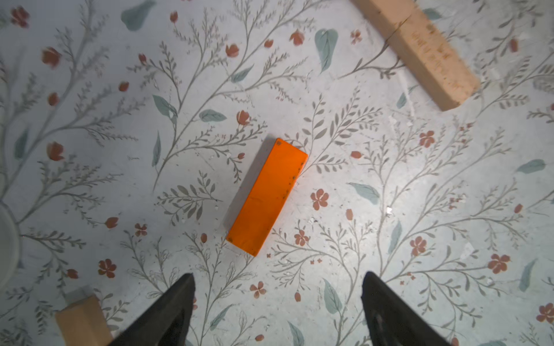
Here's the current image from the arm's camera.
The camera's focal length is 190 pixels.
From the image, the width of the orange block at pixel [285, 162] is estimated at 0.03 m.
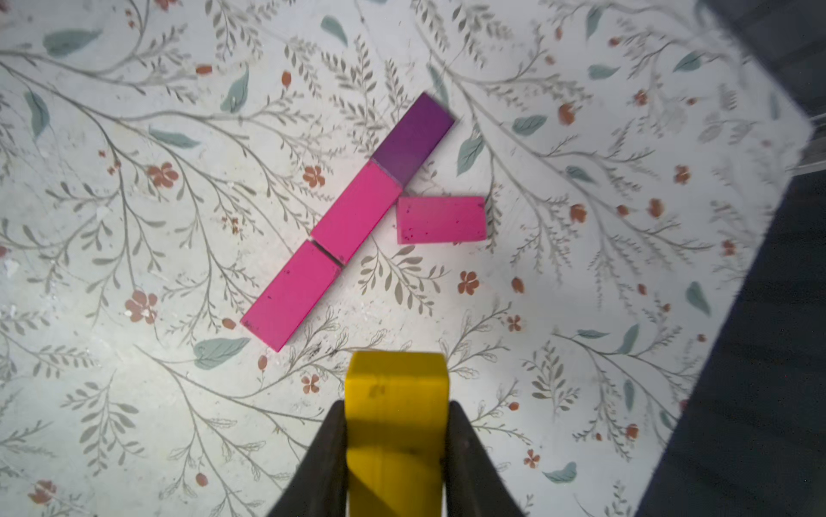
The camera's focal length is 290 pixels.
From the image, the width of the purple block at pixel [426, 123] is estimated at 0.03 m.
